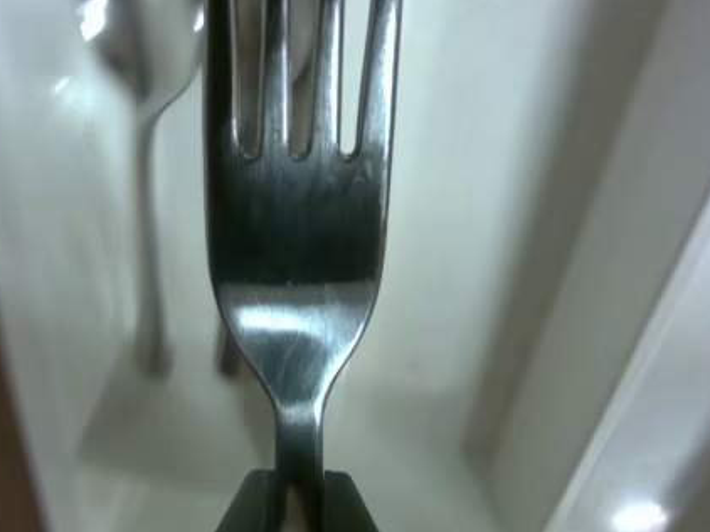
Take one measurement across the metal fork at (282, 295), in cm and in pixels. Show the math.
True size ~ 2.5 cm
Opposite edges: (216, 293), (374, 298)
Size in the image = sqrt((374 - 216)**2 + (298 - 293)**2) = 158 px
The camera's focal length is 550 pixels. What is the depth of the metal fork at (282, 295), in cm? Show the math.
Distance = focal length * true size / size in the image = 550 * 2.5 / 158 = 8.7 cm
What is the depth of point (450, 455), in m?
0.25
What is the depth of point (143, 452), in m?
0.25
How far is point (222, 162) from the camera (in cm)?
8.2
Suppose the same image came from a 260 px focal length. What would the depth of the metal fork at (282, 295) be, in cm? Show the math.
Distance = focal length * true size / size in the image = 260 * 2.5 / 158 = 4.1 cm
